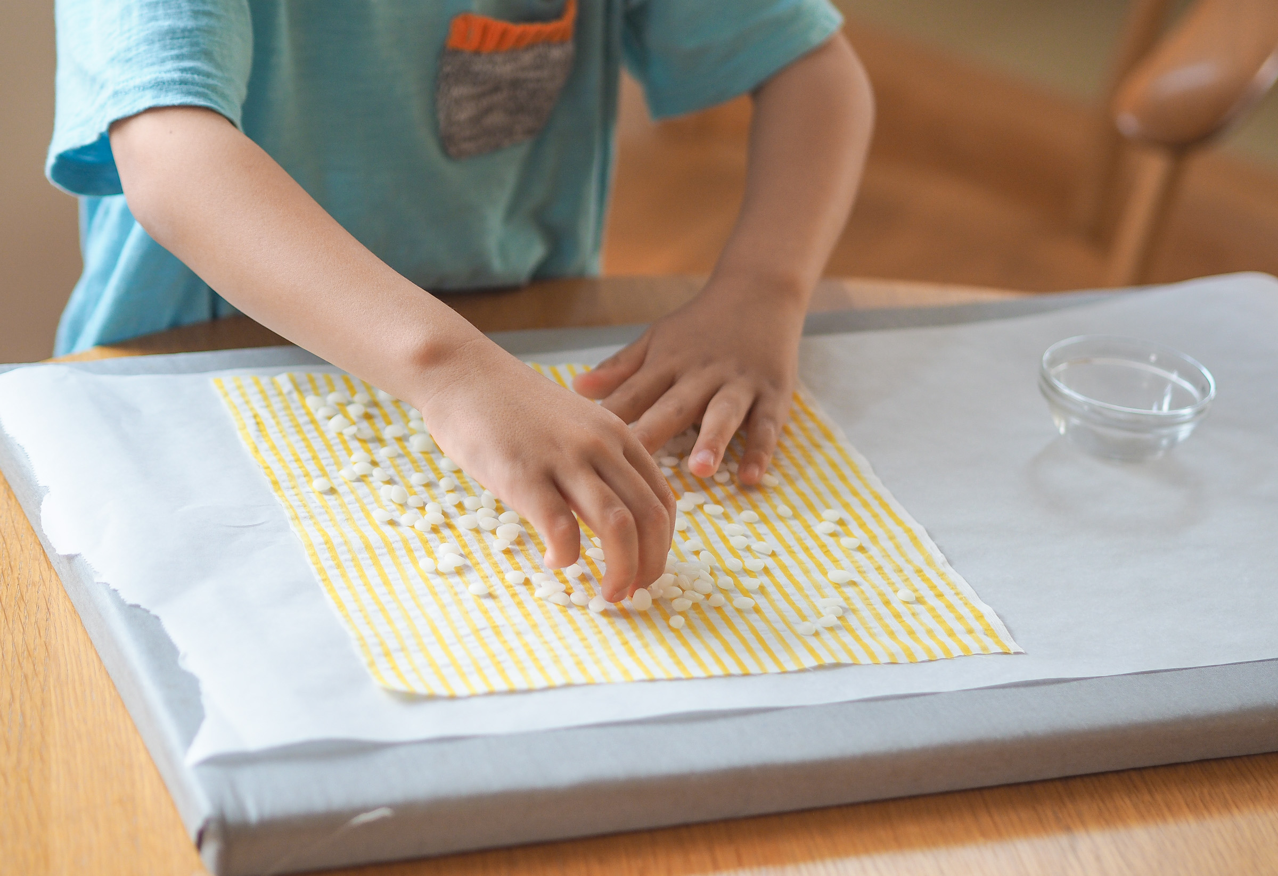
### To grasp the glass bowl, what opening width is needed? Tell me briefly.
The breadth of the glass bowl is about 0.08 metres.

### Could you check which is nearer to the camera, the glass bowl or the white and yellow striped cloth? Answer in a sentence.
Of the glass bowl and the white and yellow striped cloth, nearest the camera position is the white and yellow striped cloth.

